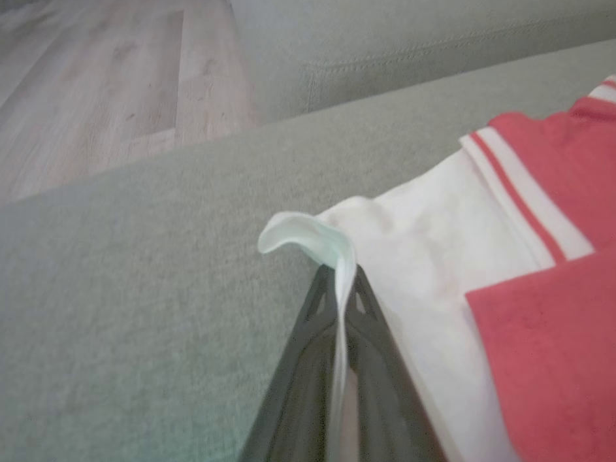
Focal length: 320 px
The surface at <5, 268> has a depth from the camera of 15.6 centimetres.
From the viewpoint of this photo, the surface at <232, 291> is 11.7 centimetres away.
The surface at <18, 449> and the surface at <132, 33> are 198.7 centimetres apart.
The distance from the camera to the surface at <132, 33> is 162.8 centimetres.
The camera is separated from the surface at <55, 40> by 176.6 centimetres.
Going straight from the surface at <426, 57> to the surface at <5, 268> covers 37.9 centimetres.
